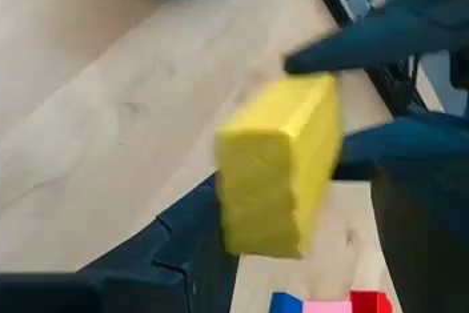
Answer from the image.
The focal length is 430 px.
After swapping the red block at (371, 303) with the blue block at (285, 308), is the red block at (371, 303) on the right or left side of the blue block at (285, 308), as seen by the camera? left
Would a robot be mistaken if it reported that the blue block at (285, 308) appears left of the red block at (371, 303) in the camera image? no
